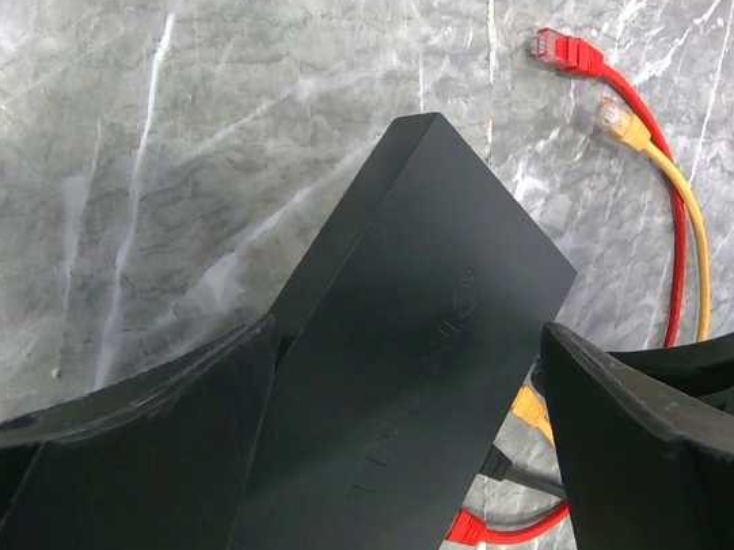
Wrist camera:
range to the yellow plug at pixel 528,408 from gripper tips: 0.105 m
tool tip to the red plug at pixel 570,55: 0.154 m
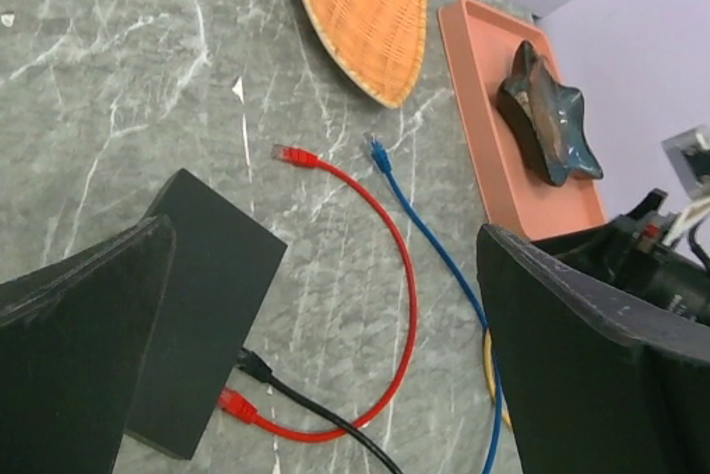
range to the red plug at pixel 231,401 from gripper tips: 0.257 m
